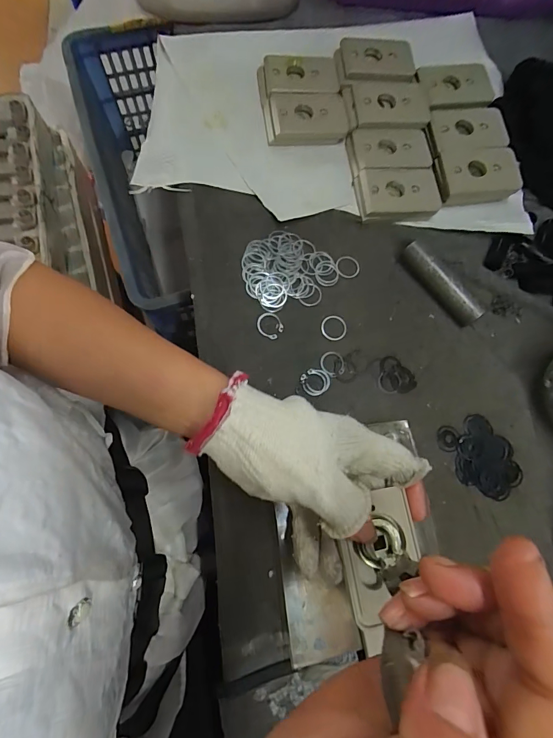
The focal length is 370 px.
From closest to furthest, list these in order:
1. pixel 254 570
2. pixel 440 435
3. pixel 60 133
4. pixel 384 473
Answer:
pixel 384 473, pixel 254 570, pixel 440 435, pixel 60 133

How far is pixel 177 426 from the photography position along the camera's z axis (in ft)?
0.801

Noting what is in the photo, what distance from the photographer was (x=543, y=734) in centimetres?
9.6

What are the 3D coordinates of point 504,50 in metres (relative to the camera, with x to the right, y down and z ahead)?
(0.274, -0.382, 0.447)

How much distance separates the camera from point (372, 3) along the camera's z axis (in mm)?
443

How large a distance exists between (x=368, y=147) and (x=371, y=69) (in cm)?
9.1

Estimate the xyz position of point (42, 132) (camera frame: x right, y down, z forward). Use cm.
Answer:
(-44.1, -44.6, 70.1)

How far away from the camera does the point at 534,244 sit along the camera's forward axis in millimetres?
376

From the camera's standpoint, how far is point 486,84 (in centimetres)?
39.4

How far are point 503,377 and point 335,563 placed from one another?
9.28 inches

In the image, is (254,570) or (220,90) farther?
(220,90)

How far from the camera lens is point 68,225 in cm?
68.5

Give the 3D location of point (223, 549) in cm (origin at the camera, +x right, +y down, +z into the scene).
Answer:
(-4.1, 14.0, 28.9)

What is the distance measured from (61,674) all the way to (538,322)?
442 mm

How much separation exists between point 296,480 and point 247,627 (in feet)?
0.469

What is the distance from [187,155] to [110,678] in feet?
1.380

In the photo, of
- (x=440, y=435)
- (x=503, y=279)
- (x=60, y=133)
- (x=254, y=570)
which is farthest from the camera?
(x=60, y=133)

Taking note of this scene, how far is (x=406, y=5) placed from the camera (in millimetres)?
447

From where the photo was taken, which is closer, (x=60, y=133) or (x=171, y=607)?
(x=171, y=607)

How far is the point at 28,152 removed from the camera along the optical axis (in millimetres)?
634

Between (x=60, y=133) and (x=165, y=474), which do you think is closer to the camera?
(x=165, y=474)

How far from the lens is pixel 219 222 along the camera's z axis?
35.8 cm

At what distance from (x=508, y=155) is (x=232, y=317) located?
1.067 feet
